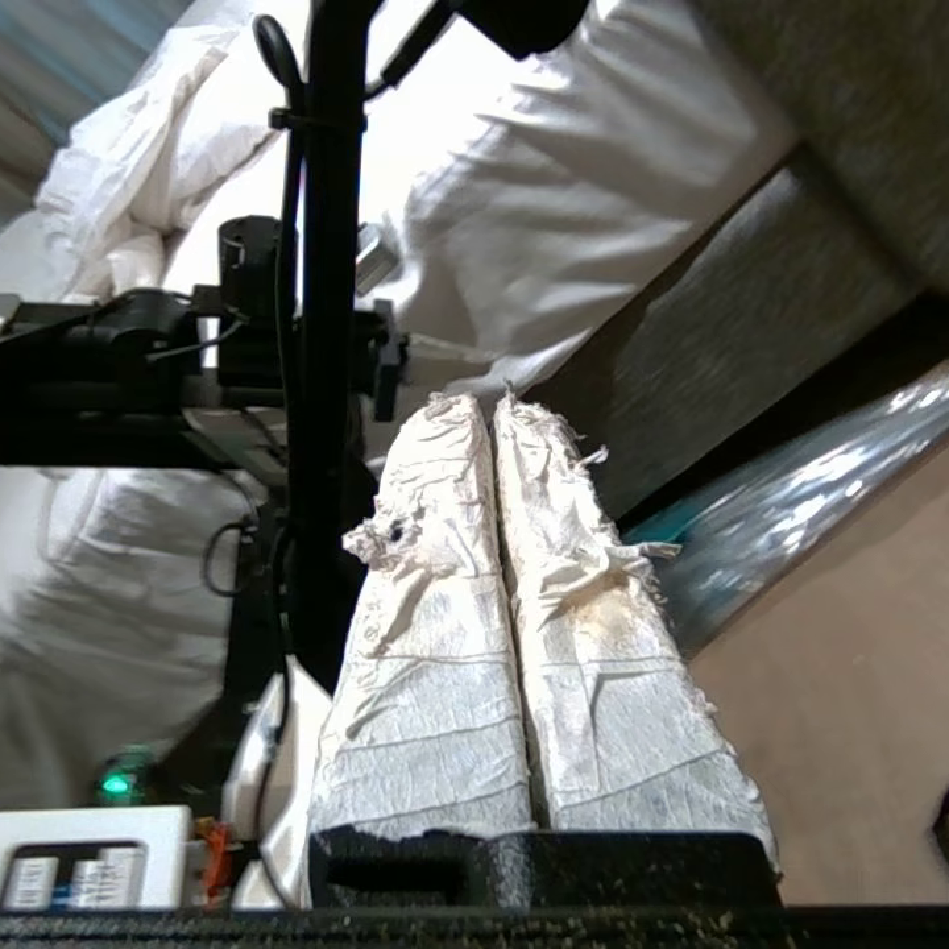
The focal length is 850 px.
Lengthwise, the grey textured cushion located at [775, 291] comes in at around 329 mm.
